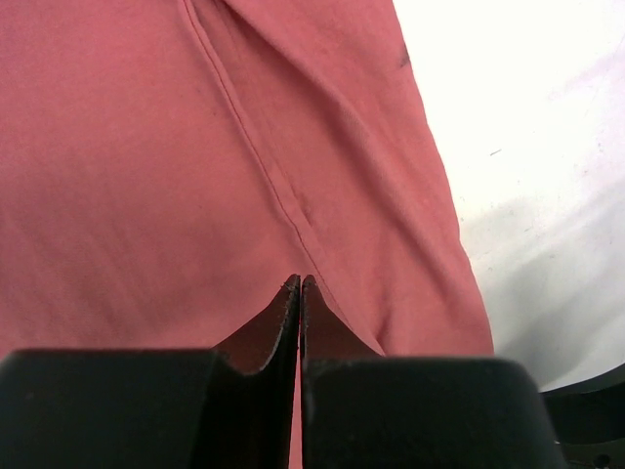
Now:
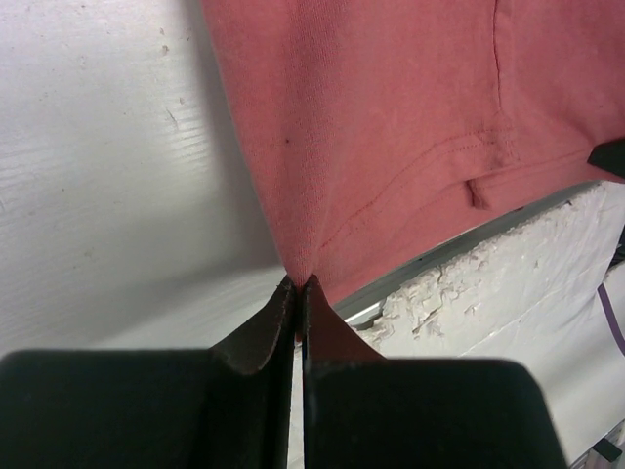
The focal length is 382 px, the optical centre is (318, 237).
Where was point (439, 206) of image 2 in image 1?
out of view
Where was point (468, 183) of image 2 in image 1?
out of view
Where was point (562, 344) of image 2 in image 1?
out of view
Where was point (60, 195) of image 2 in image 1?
out of view
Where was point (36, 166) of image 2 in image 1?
out of view
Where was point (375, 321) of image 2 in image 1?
out of view
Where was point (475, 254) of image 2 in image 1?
out of view
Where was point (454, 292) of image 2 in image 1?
out of view
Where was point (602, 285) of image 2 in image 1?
out of view
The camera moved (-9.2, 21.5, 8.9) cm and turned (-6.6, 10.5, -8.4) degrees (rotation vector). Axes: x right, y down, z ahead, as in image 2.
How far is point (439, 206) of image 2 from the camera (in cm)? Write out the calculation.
Same point in image 1: out of view, so can't triangulate
Depth by eye ≈ 20.2 cm
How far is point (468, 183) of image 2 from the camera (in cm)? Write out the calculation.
Same point in image 1: out of view, so can't triangulate
Depth by eye ≈ 20.6 cm
